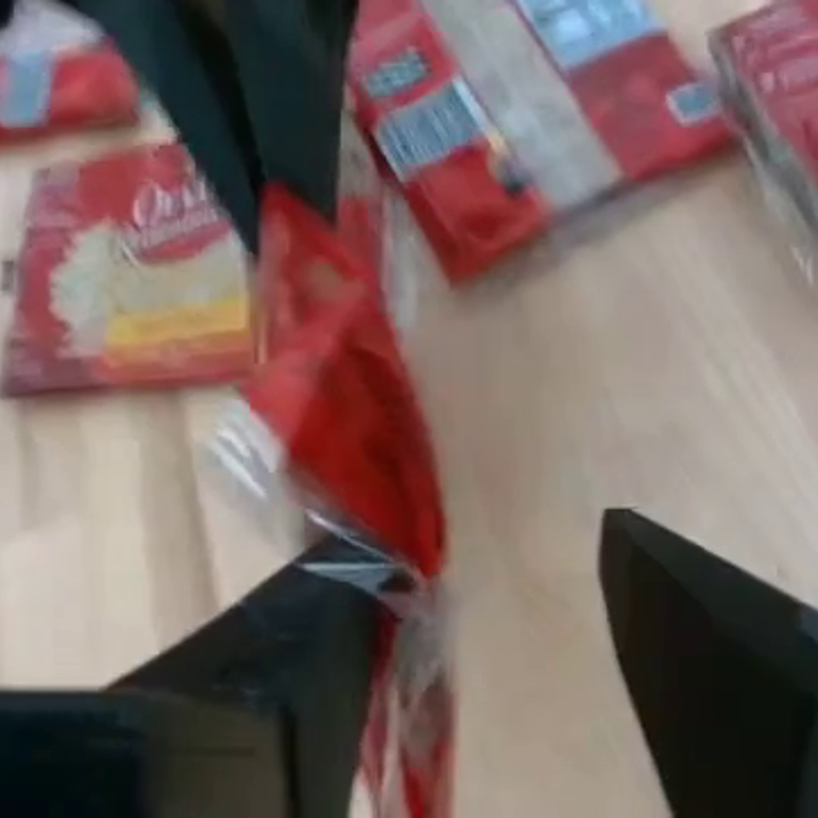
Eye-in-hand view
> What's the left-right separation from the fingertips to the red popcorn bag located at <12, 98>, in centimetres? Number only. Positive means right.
-19.6
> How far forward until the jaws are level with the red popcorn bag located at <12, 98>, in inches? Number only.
10.6
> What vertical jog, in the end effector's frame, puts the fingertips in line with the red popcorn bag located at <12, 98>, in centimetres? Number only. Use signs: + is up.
7.3
